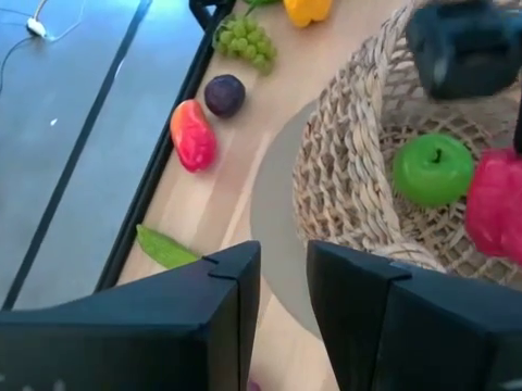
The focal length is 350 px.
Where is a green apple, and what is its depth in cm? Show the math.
Position in the image: (432, 168)
Edges: (433, 133), (433, 205)
Span in pixels = 205 − 133 = 72 px
Real span ≈ 7.6 cm
Distance from the camera = focal length × real span ÷ span in pixels = 350 × 7.6 ÷ 72 = 36.9 cm
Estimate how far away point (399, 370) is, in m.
0.060
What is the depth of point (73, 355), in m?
0.038
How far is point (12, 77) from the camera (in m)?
2.253
